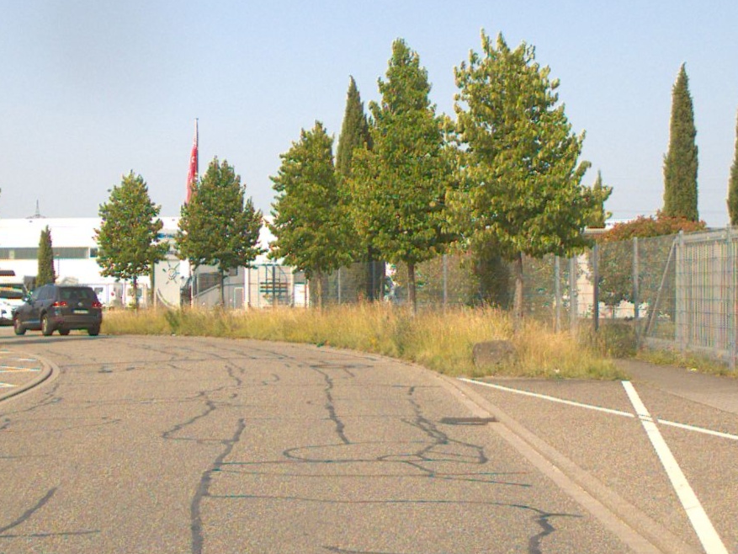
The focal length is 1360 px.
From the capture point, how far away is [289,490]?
10.1 metres

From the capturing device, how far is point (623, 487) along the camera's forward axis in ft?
33.4

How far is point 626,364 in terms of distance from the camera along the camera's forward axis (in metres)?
22.5

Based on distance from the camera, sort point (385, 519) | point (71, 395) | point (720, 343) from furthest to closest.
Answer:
1. point (720, 343)
2. point (71, 395)
3. point (385, 519)

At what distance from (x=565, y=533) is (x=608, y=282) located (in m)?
18.6

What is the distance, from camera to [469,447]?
12868mm

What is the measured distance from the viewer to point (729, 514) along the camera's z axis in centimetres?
884

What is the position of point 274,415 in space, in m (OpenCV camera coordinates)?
(-1.09, 1.52, 15.61)

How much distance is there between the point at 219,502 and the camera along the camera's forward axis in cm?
957

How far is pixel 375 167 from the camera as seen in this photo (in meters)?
30.5

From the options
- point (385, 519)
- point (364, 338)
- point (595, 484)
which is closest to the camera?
point (385, 519)

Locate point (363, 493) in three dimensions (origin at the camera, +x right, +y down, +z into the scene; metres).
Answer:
(-0.05, 1.53, 10.09)

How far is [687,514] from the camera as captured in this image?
8.96m

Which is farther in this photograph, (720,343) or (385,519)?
(720,343)

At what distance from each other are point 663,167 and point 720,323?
23.1 metres

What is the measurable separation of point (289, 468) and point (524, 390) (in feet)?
26.3

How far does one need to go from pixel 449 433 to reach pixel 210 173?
3218 cm

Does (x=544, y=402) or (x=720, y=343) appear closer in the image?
(x=544, y=402)

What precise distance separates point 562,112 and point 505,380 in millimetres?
5057

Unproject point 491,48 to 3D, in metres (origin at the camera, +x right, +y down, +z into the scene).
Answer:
(2.07, -3.71, 23.29)

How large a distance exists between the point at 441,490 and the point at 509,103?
13098 millimetres

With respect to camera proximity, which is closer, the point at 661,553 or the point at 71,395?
the point at 661,553

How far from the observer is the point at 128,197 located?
2009 inches
